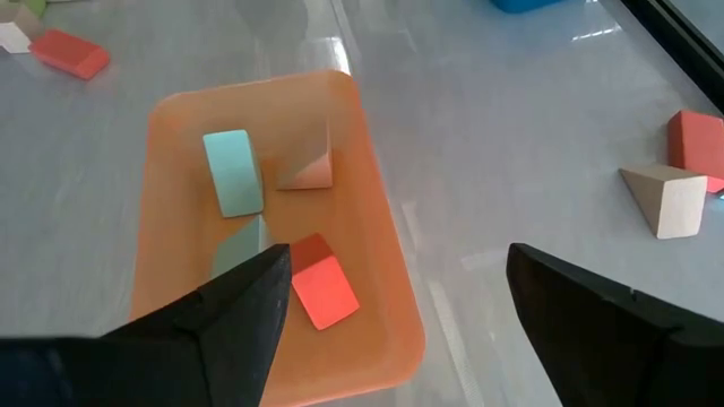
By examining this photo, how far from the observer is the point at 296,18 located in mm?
365

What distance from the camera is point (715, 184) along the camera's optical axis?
0.837 ft

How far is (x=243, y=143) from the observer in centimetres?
24.2

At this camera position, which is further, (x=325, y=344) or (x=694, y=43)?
(x=694, y=43)

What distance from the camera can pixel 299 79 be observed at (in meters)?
0.233

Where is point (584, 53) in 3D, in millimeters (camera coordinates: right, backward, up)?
(206, -335, 138)

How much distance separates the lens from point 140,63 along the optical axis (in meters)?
0.337

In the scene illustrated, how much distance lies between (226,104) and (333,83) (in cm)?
7.0

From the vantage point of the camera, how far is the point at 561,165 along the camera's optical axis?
0.278 meters

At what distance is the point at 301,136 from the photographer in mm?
258

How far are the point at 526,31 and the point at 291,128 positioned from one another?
25.6 centimetres

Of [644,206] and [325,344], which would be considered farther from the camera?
[644,206]

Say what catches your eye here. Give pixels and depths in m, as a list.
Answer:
- red block [325, 289]: 0.214 m
- light blue block [232, 170]: 0.246 m

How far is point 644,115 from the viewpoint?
0.299 meters

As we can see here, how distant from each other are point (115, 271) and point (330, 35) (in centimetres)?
27.1

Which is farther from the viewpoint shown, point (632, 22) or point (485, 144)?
point (632, 22)

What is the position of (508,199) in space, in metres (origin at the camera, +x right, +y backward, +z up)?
(0.106, -0.264, 0.003)

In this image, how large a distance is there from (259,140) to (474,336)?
0.634ft
